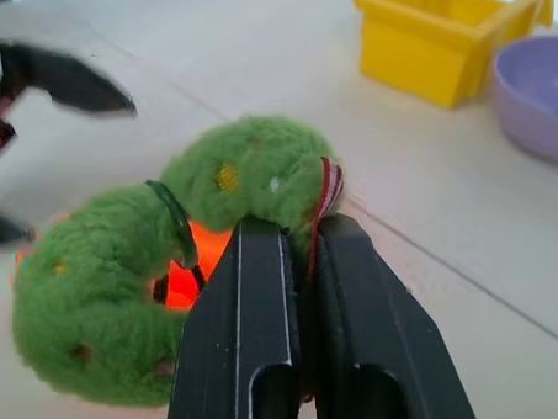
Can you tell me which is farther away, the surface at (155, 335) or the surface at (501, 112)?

surface at (501, 112)

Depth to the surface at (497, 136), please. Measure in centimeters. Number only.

40.8

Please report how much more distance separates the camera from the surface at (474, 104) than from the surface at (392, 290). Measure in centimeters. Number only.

37.0

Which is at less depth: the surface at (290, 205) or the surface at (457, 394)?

surface at (457, 394)

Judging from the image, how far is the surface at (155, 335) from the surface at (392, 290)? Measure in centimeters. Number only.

4.4

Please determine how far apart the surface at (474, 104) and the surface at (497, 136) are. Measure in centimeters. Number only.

4.8

